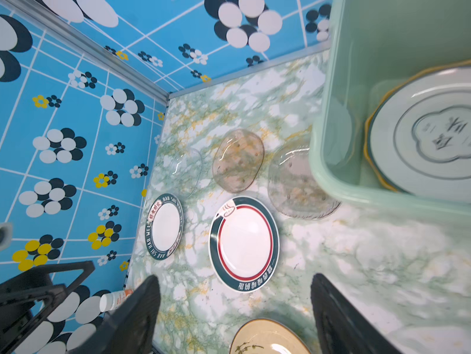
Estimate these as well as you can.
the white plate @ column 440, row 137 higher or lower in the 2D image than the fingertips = higher
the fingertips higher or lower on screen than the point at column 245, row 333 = higher
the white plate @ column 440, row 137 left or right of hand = right
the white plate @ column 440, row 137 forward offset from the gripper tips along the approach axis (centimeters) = 19.5
